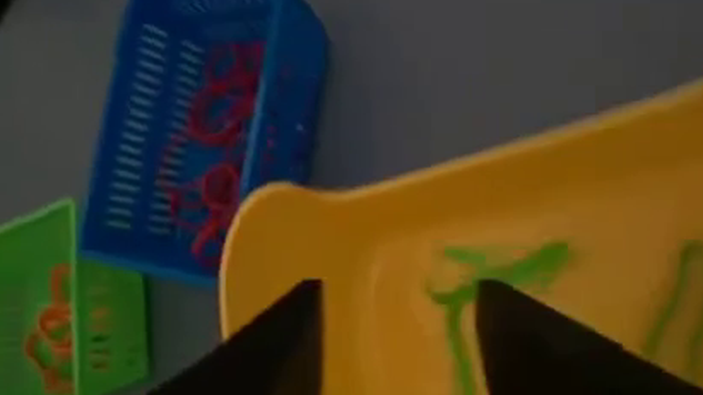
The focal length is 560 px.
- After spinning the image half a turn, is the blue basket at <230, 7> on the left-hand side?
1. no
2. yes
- 1
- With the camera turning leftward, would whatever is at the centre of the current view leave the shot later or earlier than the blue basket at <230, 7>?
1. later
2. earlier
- 2
